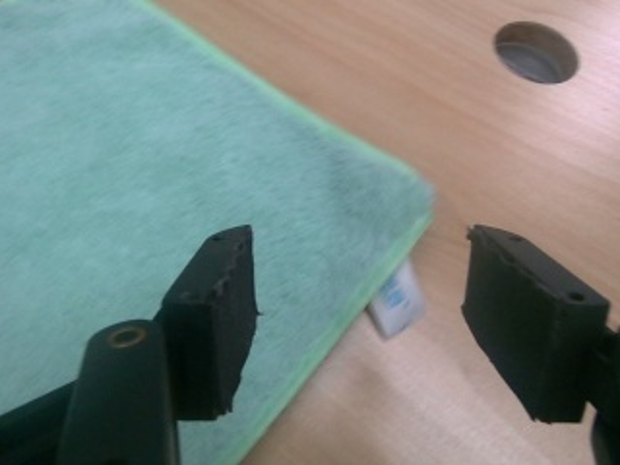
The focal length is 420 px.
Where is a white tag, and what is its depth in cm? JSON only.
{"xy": [398, 305], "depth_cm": 16.9}
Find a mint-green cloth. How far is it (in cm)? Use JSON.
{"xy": [109, 146], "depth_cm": 18.9}
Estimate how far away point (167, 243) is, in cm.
17.2
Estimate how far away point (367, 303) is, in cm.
16.8
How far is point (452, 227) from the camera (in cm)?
18.6
